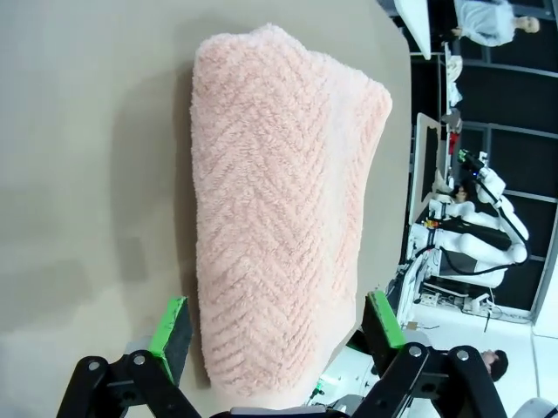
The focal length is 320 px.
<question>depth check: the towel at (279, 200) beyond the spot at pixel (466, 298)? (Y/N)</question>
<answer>N</answer>
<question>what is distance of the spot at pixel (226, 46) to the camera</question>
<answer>13.9 cm</answer>
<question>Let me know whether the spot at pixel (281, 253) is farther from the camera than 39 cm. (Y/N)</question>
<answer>N</answer>
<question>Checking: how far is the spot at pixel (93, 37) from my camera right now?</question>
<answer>11.6 cm</answer>
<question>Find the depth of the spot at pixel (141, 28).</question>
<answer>13.6 cm</answer>
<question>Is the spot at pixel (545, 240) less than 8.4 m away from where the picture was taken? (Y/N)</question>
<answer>Y</answer>
